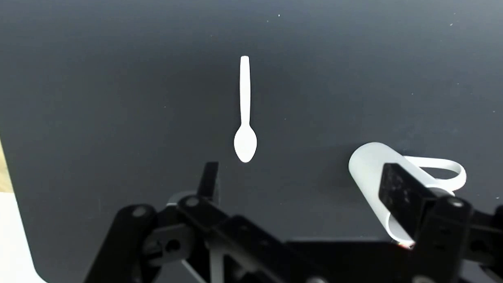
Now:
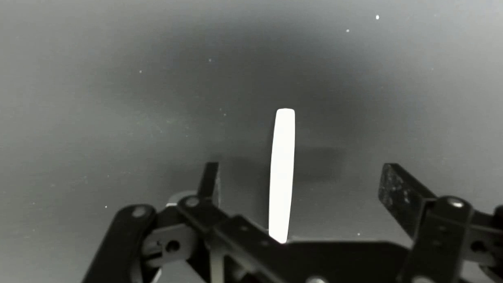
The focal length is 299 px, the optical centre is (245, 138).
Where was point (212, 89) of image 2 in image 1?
[213, 47]
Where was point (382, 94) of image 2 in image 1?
[286, 47]
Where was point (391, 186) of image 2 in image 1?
on the gripper
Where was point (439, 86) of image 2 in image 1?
[310, 42]
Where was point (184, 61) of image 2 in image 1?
[200, 35]
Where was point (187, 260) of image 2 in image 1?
on the gripper
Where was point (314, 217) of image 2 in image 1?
[263, 109]
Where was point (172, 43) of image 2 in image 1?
[195, 27]
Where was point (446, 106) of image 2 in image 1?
[315, 51]
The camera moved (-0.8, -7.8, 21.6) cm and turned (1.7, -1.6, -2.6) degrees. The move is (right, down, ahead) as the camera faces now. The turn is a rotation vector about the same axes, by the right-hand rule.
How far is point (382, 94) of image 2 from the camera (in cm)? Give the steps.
Same point in image 1: (286, 47)
Lens distortion: small
With the camera's turn undone = (286, 47) rotated by (-1.7, 1.6, 2.6) degrees = (298, 58)
Parallax in x = 298 - 382 = -84 px
Pixels from centre = 298 - 245 = 53 px
Depth = (focal length × move right - pixels from centre × move ahead) / parallax = (299 × (-0.8) - 53 × 21.6) / (-84) = (-239.2 - 1144.8) / (-84) = -1384 / (-84) = 16.5 cm
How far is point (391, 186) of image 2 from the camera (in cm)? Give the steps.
Same point in image 1: it moves with the camera, so can't triangulate
Estimated depth ≈ 14.9 cm
